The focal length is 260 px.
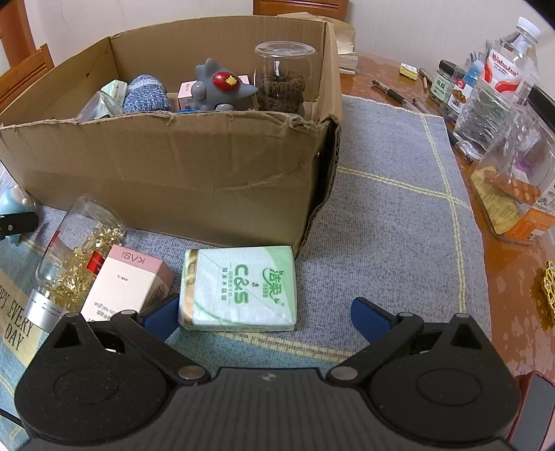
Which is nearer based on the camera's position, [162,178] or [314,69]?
[162,178]

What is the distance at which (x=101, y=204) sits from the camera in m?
0.145

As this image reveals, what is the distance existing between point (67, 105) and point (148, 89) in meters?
0.105

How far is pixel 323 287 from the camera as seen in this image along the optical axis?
15.7cm

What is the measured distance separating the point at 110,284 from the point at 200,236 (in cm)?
6.4

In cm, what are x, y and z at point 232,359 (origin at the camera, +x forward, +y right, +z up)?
(13.3, -2.1, -6.8)

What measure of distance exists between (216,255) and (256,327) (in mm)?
44

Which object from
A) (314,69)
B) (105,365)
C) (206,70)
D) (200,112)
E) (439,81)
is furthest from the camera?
(439,81)

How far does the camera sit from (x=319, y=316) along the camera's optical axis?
0.483 ft

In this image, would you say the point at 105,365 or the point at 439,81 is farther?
the point at 439,81

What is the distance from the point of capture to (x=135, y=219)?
0.156 metres

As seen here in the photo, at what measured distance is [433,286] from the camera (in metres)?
0.156

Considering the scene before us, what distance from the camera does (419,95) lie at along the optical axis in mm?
339

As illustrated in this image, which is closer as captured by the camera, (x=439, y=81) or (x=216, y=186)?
(x=216, y=186)

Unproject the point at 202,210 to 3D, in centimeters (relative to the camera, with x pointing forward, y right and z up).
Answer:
(12.8, -3.4, 1.4)

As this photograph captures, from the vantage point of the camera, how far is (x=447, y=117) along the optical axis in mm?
294

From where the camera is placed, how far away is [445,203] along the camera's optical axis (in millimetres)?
198

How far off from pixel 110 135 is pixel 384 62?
0.567m

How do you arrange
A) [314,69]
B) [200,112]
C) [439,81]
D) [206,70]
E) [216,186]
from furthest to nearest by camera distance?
[439,81] > [314,69] > [206,70] > [216,186] > [200,112]

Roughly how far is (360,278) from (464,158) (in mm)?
243

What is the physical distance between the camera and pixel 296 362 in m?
0.133

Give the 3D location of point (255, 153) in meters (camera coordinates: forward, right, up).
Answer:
(0.090, -0.005, 0.031)

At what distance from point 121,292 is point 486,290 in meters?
0.262
